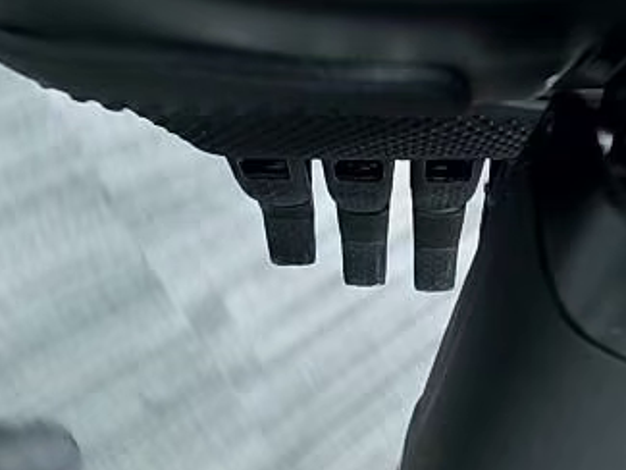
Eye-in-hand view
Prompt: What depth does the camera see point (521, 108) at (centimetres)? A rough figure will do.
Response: 6

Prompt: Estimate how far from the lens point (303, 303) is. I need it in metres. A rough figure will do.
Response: 0.66

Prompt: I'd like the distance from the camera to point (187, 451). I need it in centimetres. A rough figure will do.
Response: 59

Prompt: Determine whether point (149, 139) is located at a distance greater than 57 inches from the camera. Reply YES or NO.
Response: NO.

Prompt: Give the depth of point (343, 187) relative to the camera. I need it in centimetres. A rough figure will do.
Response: 14

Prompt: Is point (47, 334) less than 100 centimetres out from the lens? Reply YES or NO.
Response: YES.

